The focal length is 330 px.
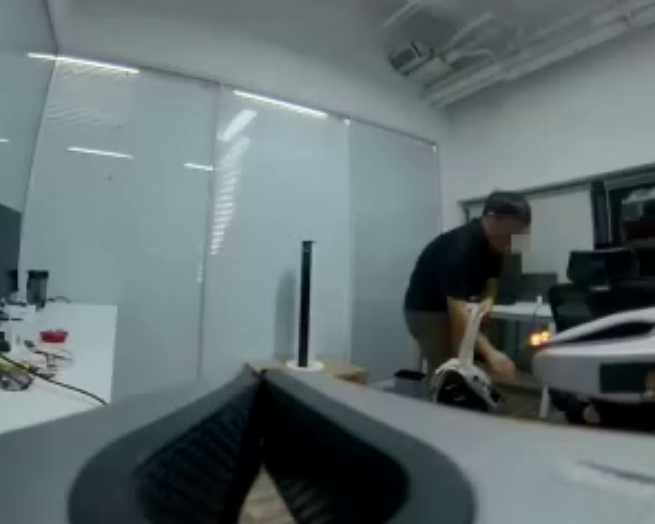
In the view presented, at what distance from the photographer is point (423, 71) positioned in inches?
135.53

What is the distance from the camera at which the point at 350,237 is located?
2.919 meters

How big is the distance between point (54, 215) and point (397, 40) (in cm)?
380.9

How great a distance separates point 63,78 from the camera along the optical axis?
151.2 centimetres

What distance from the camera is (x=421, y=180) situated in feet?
11.764

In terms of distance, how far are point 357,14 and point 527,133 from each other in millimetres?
2230

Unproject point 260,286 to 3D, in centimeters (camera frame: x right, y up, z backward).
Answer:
(-47.9, -18.2, -237.9)

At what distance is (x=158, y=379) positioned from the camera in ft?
6.375

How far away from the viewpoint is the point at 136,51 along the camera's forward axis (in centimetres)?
176.5

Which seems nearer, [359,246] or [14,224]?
[14,224]

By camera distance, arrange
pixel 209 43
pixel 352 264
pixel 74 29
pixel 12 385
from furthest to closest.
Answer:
1. pixel 352 264
2. pixel 209 43
3. pixel 74 29
4. pixel 12 385

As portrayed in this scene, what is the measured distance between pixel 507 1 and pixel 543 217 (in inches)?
85.39

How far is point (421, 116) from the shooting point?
364.3 cm

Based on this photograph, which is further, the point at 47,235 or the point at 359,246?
the point at 359,246

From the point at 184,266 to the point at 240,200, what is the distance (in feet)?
2.048

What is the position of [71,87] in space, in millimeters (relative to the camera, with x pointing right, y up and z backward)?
(-1631, 1125, -1555)

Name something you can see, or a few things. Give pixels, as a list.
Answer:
- person (465, 295)

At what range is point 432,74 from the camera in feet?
11.441
